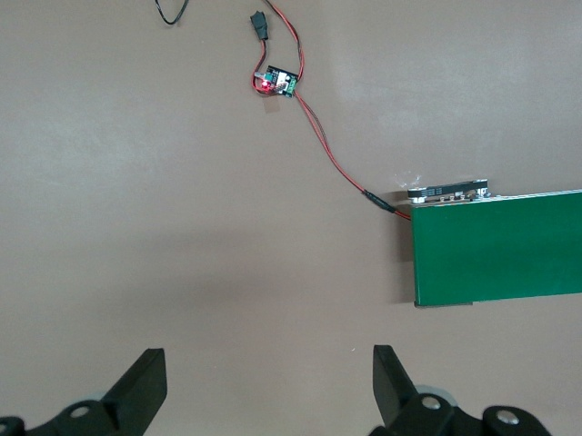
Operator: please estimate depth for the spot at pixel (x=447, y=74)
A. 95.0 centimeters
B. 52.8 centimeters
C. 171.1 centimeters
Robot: B.
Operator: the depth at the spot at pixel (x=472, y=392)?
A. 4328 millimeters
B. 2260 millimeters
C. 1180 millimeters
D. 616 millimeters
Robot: D.
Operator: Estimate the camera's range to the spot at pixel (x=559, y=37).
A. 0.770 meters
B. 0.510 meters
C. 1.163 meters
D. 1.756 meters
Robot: B.
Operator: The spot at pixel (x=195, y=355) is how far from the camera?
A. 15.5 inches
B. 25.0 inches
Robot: B.
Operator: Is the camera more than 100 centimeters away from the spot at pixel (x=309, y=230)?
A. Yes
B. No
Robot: B.
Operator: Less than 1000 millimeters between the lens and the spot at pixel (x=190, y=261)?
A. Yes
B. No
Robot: A.
